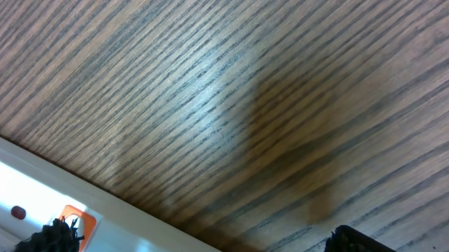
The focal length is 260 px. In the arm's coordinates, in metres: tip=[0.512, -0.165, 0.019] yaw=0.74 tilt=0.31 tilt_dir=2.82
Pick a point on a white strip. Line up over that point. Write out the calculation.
White strip: pixel (138, 239)
Going straight down, the gripper lands at: (215, 213)
Offset right in the picture ≈ -0.029 m
Offset up in the picture ≈ -0.005 m
Picture right, in the arm's axes = (cos(yaw), sin(yaw)) = (cos(0.74), sin(0.74)) = (0.738, 0.674)
Picture up, in the arm's axes = (-sin(yaw), cos(yaw)) = (-0.674, 0.738)
Move = offset right * picture right + offset up * picture up = -0.029 * (0.738, 0.674) + (-0.005) * (-0.674, 0.738) = (-0.018, -0.023) m
Goal = tip + move = (0.512, -0.165) + (-0.018, -0.023) = (0.494, -0.188) m
Distance to move = sqrt((-0.018)^2 + (-0.023)^2) = 0.029 m
Lined up before the move (within 0.02 m)? 0.029 >= 0.02, so no
